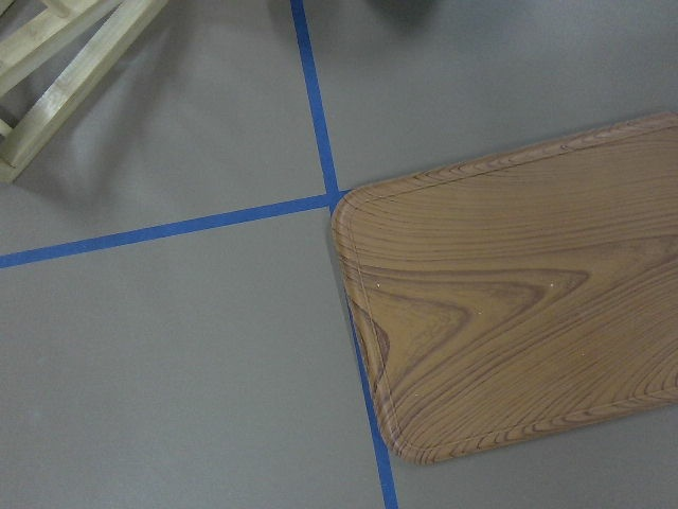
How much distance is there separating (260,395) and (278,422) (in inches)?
1.01

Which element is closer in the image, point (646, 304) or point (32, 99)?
point (646, 304)

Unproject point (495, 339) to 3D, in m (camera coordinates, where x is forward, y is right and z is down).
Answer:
(0.376, 0.119, 0.063)

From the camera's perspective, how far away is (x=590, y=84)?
0.39m

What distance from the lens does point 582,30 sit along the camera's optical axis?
397 millimetres

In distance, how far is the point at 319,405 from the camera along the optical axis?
0.39 m

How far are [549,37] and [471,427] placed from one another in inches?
12.40

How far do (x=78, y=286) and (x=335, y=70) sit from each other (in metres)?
0.27

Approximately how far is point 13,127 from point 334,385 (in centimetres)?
33.5

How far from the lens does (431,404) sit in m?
0.38

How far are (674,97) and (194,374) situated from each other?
1.447 ft

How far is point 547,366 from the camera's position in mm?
374

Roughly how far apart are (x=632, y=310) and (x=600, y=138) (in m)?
0.13

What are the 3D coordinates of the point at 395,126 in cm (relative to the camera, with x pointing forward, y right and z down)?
(39.7, 4.5, -10.5)

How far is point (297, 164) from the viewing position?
0.40 meters

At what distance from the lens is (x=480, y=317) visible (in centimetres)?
37.7

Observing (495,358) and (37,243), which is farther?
(37,243)

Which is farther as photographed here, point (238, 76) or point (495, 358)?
point (238, 76)

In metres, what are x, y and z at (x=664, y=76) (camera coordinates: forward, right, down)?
(0.392, 0.260, -0.144)

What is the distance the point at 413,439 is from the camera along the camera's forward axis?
1.225 ft

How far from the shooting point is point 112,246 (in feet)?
1.30
